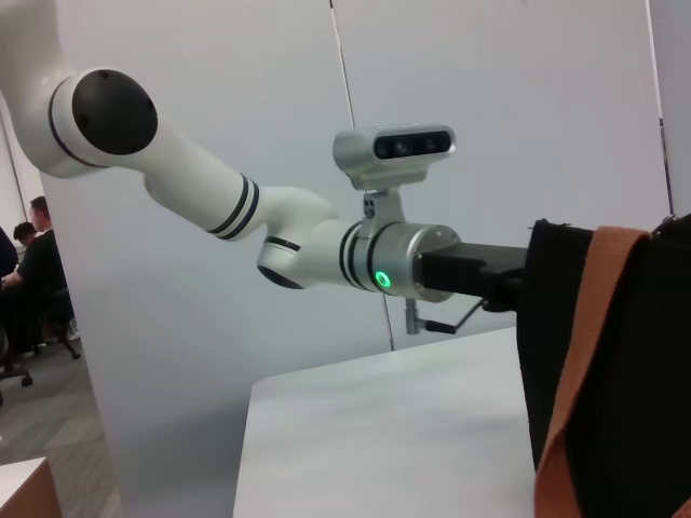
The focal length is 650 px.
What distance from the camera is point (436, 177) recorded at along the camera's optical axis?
84.0cm

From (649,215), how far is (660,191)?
0.112 feet

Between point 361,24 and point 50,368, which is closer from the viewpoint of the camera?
point 361,24

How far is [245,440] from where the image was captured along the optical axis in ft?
2.17

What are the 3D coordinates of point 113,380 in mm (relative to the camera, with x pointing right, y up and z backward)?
(-293, -148, -808)

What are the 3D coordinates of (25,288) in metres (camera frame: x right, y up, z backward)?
(-1.519, -0.132, -3.063)

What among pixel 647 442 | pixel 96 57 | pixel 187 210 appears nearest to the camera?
pixel 647 442

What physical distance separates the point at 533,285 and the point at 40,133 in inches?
13.66

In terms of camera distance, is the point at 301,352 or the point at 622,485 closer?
the point at 622,485

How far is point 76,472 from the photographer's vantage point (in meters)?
1.98

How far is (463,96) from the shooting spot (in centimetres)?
83.0

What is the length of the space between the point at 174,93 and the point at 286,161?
0.500 ft

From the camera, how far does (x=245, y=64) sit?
2.577ft

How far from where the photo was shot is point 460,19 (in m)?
0.82

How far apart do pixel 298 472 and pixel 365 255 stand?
20.6 cm

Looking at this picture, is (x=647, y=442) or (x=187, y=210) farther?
(x=187, y=210)

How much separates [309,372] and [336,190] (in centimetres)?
23.5

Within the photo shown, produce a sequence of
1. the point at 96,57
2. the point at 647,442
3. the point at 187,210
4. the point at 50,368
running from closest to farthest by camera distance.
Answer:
the point at 647,442 < the point at 187,210 < the point at 96,57 < the point at 50,368

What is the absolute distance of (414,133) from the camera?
50.2cm

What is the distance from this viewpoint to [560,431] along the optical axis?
33.6cm

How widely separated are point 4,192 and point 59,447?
2.26m

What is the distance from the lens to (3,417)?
8.524ft

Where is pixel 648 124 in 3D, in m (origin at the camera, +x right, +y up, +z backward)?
(0.388, 0.179, -0.868)
